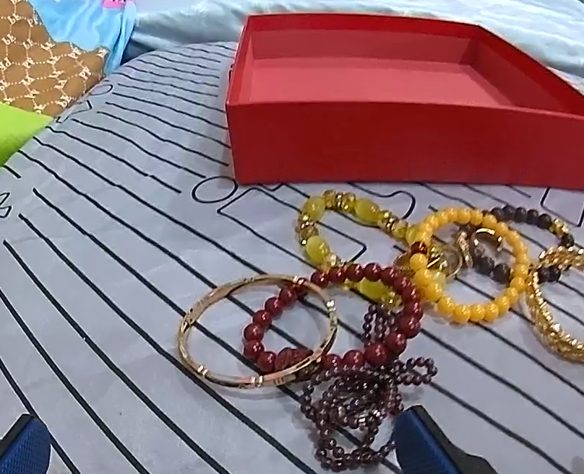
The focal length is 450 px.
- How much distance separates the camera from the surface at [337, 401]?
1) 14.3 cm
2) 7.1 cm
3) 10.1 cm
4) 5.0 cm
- 1)
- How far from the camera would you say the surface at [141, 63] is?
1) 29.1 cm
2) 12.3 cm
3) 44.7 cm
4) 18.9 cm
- 3)
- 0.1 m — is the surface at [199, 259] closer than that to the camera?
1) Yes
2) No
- 2)
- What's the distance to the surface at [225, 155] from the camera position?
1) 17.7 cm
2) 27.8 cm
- 2)
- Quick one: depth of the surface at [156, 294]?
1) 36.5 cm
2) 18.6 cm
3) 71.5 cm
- 2)
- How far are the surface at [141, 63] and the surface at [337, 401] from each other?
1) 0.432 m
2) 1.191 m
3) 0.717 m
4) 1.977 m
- 1)
